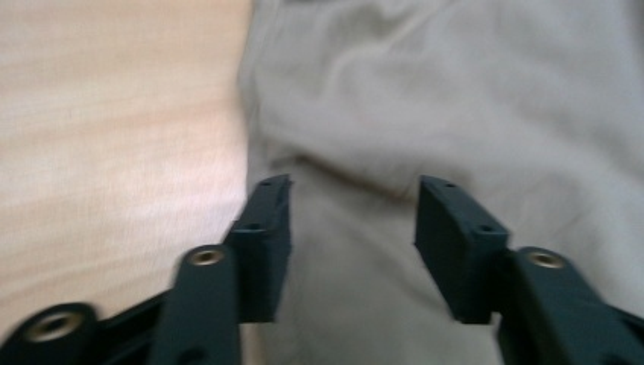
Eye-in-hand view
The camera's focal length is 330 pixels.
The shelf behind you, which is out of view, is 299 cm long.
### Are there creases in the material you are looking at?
Yes, there are.

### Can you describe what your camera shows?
My two dark gripper fingers are open above a grey, wrinkled piece of fabric lying on a light wood-grain surface.

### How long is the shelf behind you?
299 cm.

### Depth check: which is nearer the camera, the spot at (107, 241) or the cloth at (456, 114)?
the spot at (107, 241)

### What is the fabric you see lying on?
A light wood-grain surface.

